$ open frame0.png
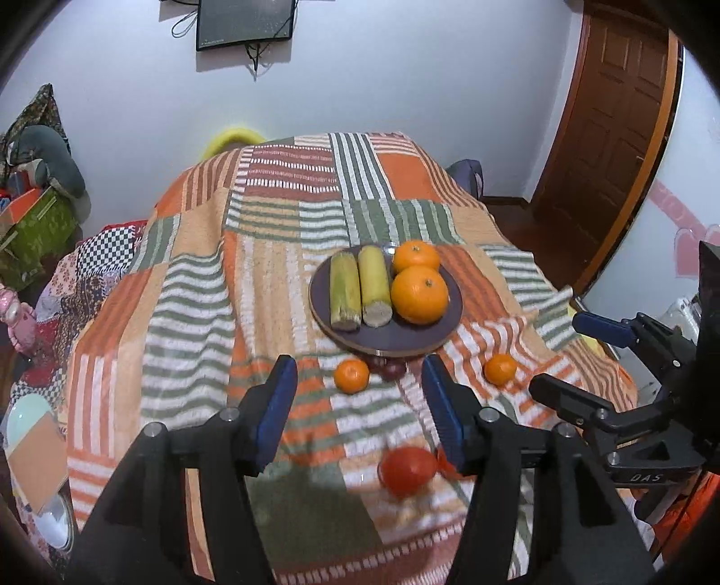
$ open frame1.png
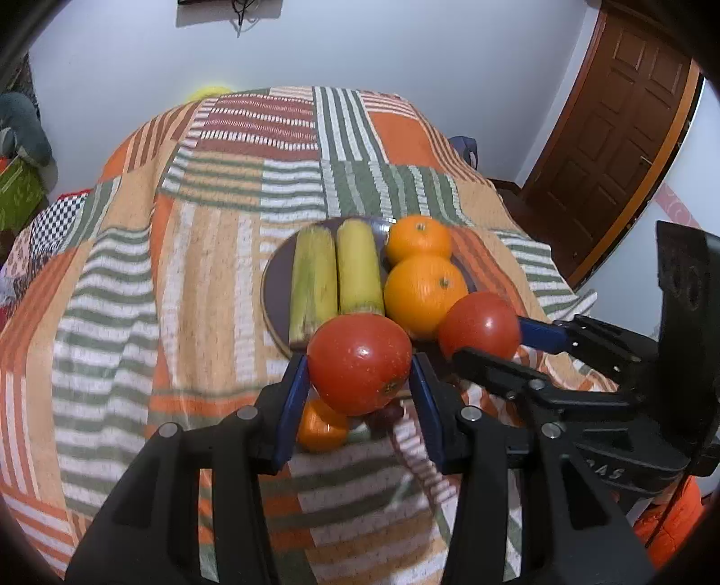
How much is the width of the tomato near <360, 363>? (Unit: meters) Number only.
0.042

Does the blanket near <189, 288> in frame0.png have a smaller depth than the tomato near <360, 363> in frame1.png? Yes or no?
No.

